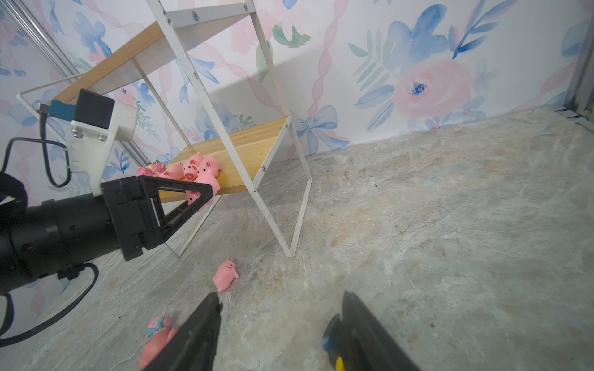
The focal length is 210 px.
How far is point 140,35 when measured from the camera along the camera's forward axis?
208 mm

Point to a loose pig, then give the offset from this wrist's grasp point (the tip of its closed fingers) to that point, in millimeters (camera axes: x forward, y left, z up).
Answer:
(226, 275), offset (263, 100, -94)

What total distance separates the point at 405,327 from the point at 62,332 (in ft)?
2.141

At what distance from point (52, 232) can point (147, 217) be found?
0.209 feet

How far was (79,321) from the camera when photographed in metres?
0.445

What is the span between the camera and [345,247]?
0.337m

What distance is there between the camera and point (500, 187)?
0.314 metres

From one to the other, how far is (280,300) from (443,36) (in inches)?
21.57

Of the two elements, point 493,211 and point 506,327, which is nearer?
point 506,327

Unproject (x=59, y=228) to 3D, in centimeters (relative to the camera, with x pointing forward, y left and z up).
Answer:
(16.6, 18.0, -3.2)

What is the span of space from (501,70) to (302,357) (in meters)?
0.602

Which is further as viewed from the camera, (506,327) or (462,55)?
(462,55)

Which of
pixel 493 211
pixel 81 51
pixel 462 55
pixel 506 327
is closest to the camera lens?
pixel 506 327

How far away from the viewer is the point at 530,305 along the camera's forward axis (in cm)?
21.0

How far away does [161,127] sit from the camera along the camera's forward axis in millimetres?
724

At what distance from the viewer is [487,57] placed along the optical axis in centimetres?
40.9

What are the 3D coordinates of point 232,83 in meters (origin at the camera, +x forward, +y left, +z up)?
(0.570, 0.141, 0.262)

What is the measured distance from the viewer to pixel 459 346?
0.208 m
